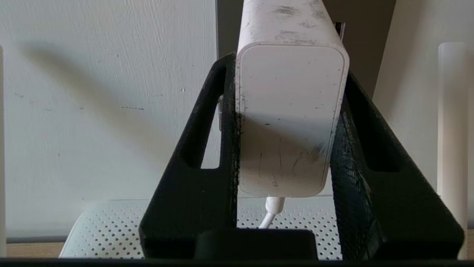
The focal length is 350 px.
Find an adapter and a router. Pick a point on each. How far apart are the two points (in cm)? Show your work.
Adapter: pixel (289, 98), depth ≈ 9.9 cm
Router: pixel (107, 230), depth ≈ 22.7 cm
Offset in the image plane ≈ 14.1 cm
Depth offset = 22.7 - 9.9 = 12.8 cm
Distance = sqrt(offset in the image plane^2 + depth offset^2) = sqrt(14.1^2 + 12.8^2) = 19.0 cm
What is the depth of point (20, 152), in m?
0.22
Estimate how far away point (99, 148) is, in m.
0.22
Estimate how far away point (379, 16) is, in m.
0.17
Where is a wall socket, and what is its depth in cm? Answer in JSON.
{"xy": [371, 29], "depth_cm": 17.5}
